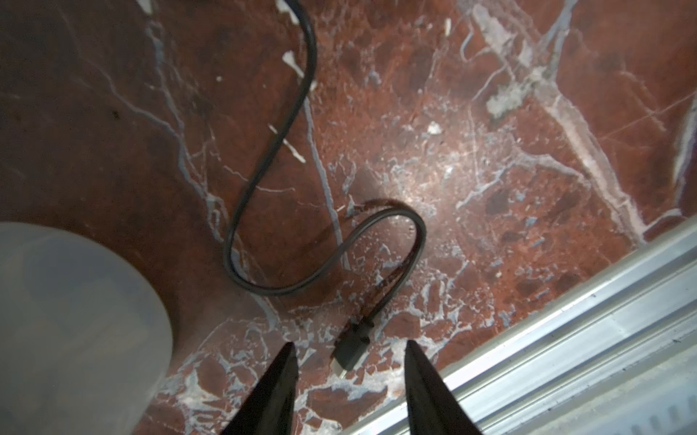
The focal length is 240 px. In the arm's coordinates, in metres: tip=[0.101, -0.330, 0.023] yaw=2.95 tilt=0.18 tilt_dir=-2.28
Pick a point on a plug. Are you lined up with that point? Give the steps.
Plug: pixel (354, 342)
Spot straight below the gripper: (344, 333)
Gap right in the image ~ 0.004 m
Gap up in the image ~ -0.002 m
Image right, in the arm's axes = (cos(yaw), sin(yaw)) = (cos(2.95), sin(2.95)) = (-0.982, 0.190)
Image up, in the arm's axes = (-sin(yaw), cos(yaw)) = (-0.190, -0.982)
Move = gap right * image right + gap up * image up = 0.004 * (-0.982, 0.190) + (-0.002) * (-0.190, -0.982) = (-0.004, 0.003) m
New position = tip + move = (0.101, -0.330) + (-0.004, 0.003) = (0.097, -0.327) m
Length of the move = sqrt((-0.004)**2 + 0.003**2) = 0.005 m
Lined up (within 0.02 m)? 0.005 < 0.02, so yes
